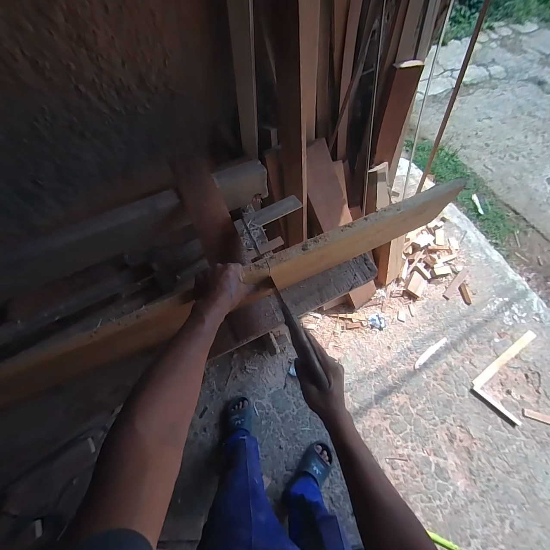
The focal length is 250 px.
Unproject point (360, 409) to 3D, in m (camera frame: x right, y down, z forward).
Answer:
(0.412, 0.646, 1.199)

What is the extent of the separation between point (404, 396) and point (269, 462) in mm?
708

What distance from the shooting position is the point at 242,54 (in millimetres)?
683

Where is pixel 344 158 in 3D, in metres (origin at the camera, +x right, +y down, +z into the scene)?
(0.312, -0.523, 1.122)

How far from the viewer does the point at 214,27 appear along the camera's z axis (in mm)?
685

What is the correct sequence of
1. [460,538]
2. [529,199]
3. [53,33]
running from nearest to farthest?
[53,33], [460,538], [529,199]

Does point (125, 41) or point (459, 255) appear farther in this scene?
point (459, 255)

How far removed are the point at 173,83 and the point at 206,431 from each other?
1.351 metres

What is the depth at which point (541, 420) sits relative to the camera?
117.0 centimetres

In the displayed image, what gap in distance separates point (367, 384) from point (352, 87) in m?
1.292

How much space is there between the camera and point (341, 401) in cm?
41.6

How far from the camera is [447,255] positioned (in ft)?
4.770

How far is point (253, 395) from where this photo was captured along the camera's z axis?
1.206 m

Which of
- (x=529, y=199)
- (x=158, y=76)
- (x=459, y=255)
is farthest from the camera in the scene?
(x=529, y=199)

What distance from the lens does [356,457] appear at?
0.382 metres

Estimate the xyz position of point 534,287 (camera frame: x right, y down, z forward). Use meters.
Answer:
(1.586, 0.078, 1.530)

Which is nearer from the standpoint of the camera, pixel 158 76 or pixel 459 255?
pixel 158 76

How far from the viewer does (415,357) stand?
1280 millimetres

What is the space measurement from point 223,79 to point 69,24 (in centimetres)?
38.3

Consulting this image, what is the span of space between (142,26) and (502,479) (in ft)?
6.765

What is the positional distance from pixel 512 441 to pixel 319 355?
138.9cm

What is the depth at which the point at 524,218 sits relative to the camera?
1.644m

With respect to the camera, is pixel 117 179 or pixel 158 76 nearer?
pixel 158 76
